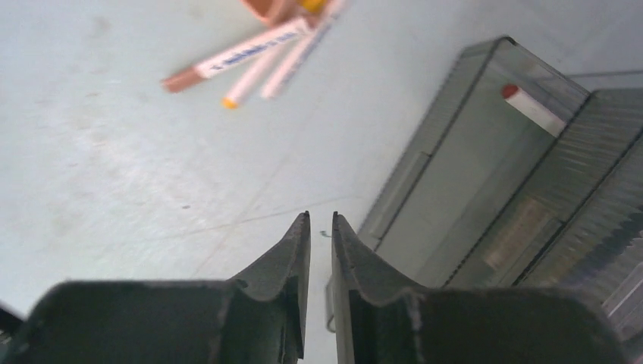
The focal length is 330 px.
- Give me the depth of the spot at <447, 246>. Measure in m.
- 0.298 metres
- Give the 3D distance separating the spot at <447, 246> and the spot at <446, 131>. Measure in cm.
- 12.8 centimetres
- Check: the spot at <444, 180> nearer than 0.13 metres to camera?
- nope
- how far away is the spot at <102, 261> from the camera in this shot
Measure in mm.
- 293 millimetres
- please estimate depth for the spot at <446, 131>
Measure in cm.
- 21.6 centimetres
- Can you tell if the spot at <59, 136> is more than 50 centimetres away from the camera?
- nope
